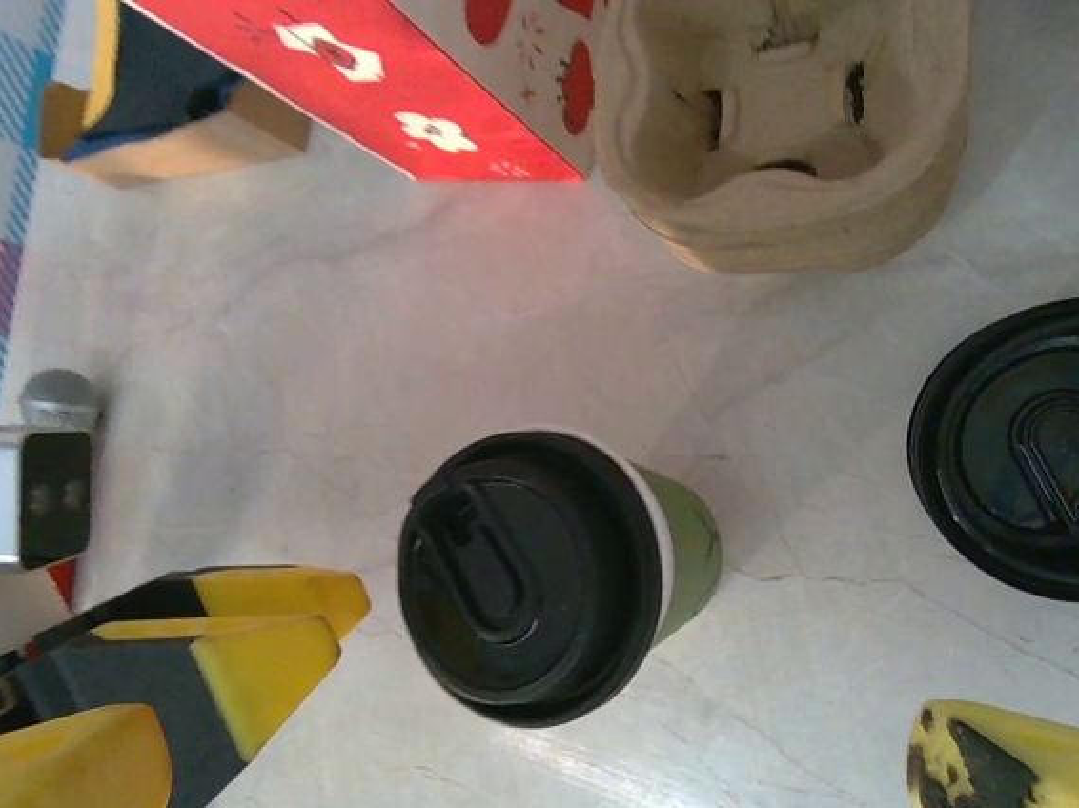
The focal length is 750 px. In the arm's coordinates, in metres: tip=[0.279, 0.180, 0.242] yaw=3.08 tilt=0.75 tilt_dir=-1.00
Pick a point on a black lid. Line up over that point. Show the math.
Black lid: at (1024, 429)
Going straight down, the gripper lands at: (819, 611)
Error right in the image ≈ 0.070 m
Error up in the image ≈ 0.061 m
Image right, in the arm's axes = (cos(yaw), sin(yaw)) = (cos(3.08), sin(3.08)) = (-0.998, 0.062)
Image up, in the arm's axes = (-sin(yaw), cos(yaw)) = (-0.062, -0.998)
Move = error right × image right + error up × image up = 0.070 × (-0.998, 0.062) + 0.061 × (-0.062, -0.998) = (-0.074, -0.057) m
Goal = tip + move = (0.279, 0.180) + (-0.074, -0.057) = (0.205, 0.123) m
Distance to move = √((-0.074)² + (-0.057)²) = 0.093 m
Lined up already (within 0.02 m)? 0.093 ≥ 0.02, so no
